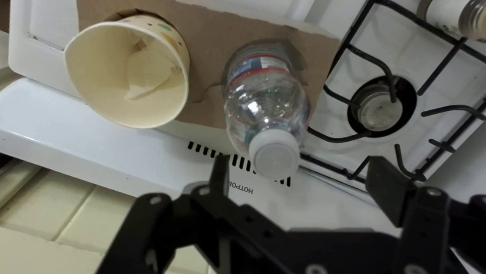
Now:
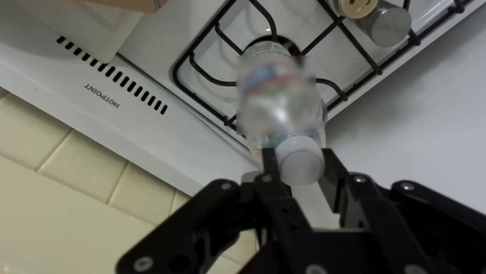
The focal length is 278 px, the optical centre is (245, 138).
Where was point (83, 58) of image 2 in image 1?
[211, 155]
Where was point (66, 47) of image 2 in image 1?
[196, 150]
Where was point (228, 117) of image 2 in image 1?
[349, 170]
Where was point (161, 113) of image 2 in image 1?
[288, 185]
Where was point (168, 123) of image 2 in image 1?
[297, 194]
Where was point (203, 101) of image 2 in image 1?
[319, 160]
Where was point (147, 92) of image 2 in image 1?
hidden
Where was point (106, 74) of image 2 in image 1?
[233, 164]
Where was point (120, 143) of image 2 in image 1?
hidden
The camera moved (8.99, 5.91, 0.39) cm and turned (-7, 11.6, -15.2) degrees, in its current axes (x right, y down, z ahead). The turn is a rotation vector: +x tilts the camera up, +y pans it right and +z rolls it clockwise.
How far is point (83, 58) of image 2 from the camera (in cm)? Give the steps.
In image 1: (211, 155)
Lens distortion: small
Without the rotation = (211, 155) rotated by (7, -11.6, 15.2) degrees = (153, 104)
Disparity in x = 153 - 83 = 70 px
Pixels from centre = 153 - 245 = -92 px
Depth = (focal length * move right - pixels from centre * move ahead) / disparity = (278 * 8.99 - (-92) * 0.39) / 70 = (2499.22 - (-35.88)) / 70 = 2535.1 / 70 = 36.2 cm
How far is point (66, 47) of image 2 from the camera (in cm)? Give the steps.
In image 1: (196, 150)
Lens distortion: small
Without the rotation = (196, 150) rotated by (7, -11.6, 15.2) degrees = (138, 94)
Disparity in x = 138 - 66 = 72 px
Pixels from centre = 138 - 245 = -107 px
Depth = (focal length * move right - pixels from centre * move ahead) / disparity = (278 * 8.99 - (-107) * 0.39) / 72 = (2499.22 - (-41.73)) / 72 = 2540.95 / 72 = 35.3 cm
